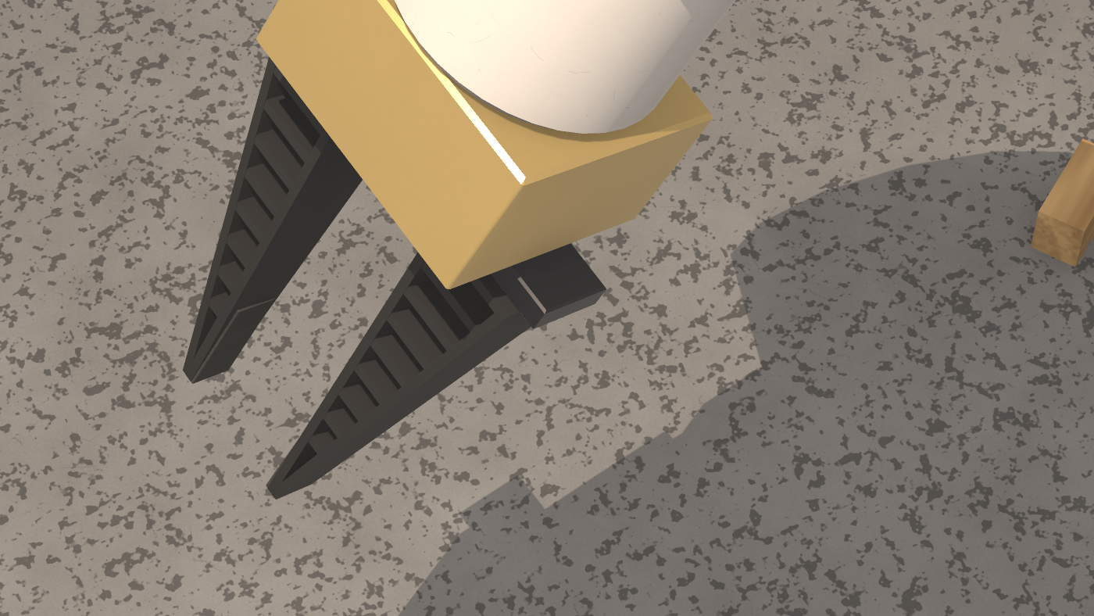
Given 63cm, is the surface at [277, 302] nearer the camera than that? (yes/no) no
Given 48cm, is the surface at [379, 215] nearer the camera than that? (yes/no) no
Given 73cm, is the block seen at [1069, 210] nearer the camera than that? (yes/no) no
Given 200cm, is the surface at [1035, 237] nearer the camera than that? (yes/no) yes
Given 90cm, is the surface at [537, 263] nearer the camera than that? (yes/no) yes
Given 160cm, is the surface at [224, 524] nearer the camera than that? (yes/no) yes
